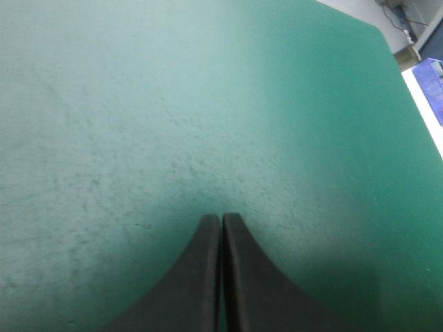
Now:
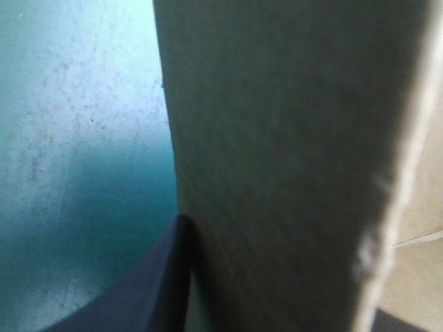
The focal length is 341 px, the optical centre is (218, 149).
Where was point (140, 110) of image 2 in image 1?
[183, 196]
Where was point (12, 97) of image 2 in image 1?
[80, 227]
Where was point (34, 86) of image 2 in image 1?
[93, 209]
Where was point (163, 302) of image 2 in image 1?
on the gripper
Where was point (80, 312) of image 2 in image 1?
on the gripper
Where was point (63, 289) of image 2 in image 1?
out of view
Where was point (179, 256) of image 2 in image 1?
on the gripper
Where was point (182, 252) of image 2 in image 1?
on the gripper
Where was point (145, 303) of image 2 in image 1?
on the gripper
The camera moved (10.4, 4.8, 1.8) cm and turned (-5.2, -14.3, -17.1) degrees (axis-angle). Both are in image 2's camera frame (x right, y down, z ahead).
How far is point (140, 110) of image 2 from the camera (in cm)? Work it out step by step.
Match in image 1: (183, 196)
Lens distortion: small
Without the rotation = (183, 196) rotated by (5.2, 14.3, 17.1) degrees = (260, 165)
Disparity in x = 260 − 140 = 120 px
Pixels from centre = 260 − 218 = 42 px
Depth = (focal length × move right − pixels from centre × move ahead) / disparity = (341 × 10.4 − 42 × 1.8) / 120 = (3546.4 − 75.6) / 120 = 3470.8 / 120 = 28.9 cm
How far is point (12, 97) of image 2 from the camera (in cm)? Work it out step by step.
Match in image 1: (80, 227)
Lens distortion: small
Without the rotation = (80, 227) rotated by (5.2, 14.3, 17.1) degrees = (161, 163)
Disparity in x = 161 − 12 = 149 px
Pixels from centre = 161 − 218 = -57 px
Depth = (focal length × move right − pixels from centre × move ahead) / disparity = (341 × 10.4 − (-57) × 1.8) / 149 = (3546.4 − (-102.6)) / 149 = 3649 / 149 = 24.5 cm
